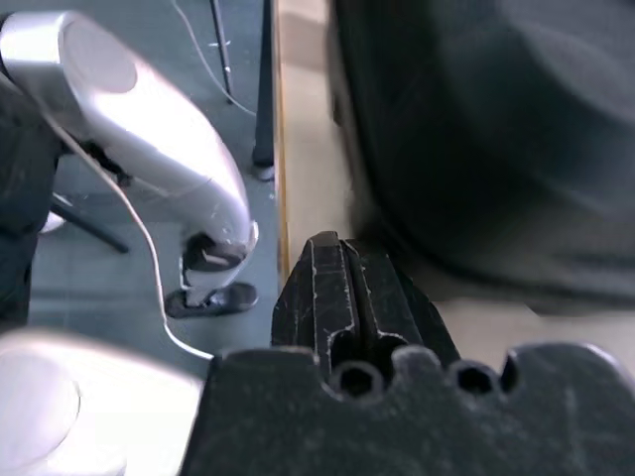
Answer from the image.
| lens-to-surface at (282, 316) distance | 6.8cm. |
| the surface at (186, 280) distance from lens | 63.5cm. |
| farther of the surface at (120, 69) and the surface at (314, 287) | The surface at (120, 69). |
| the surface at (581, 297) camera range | 10.4cm. |
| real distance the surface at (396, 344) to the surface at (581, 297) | 7.3cm. |
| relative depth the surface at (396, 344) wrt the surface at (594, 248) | -3.3cm. |
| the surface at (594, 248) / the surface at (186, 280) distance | 61.1cm. |
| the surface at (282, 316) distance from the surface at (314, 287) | 0.8cm. |
